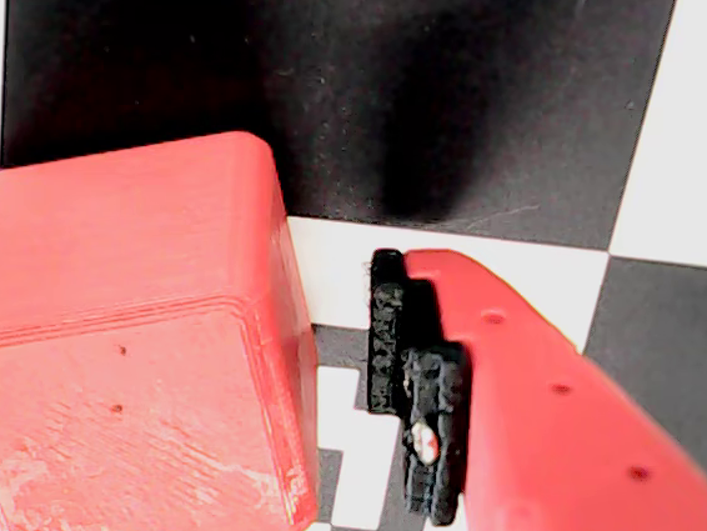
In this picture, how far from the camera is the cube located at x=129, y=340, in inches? Estimated at 2.6 in.
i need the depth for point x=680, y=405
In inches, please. Its depth is about 4.1 in.
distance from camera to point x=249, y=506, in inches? Roughly 2.9 in.
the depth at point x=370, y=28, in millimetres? Roughly 84 mm from the viewpoint.
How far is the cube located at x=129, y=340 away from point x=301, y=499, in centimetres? It comes to 2.2 cm.
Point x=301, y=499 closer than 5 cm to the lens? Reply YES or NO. NO
